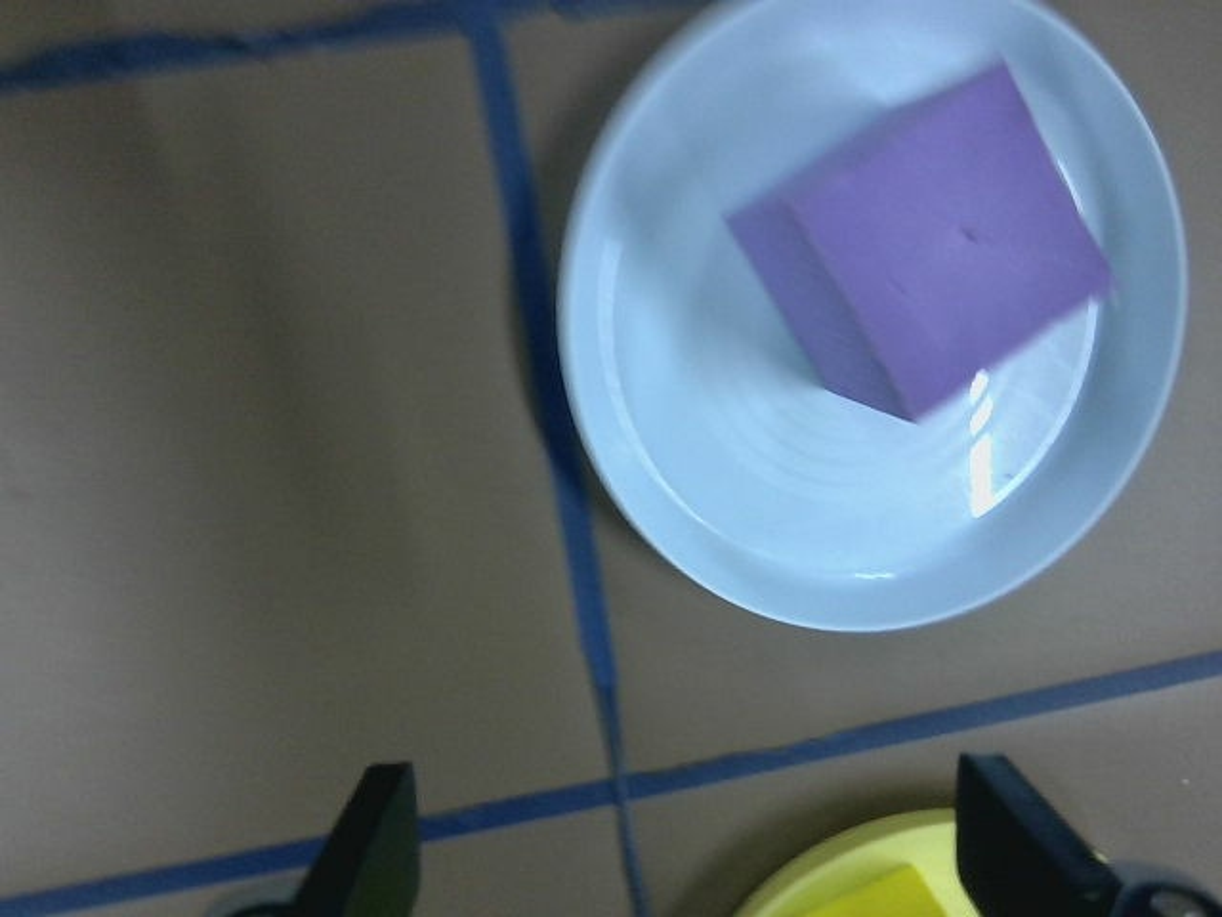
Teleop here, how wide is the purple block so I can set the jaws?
3.1 in
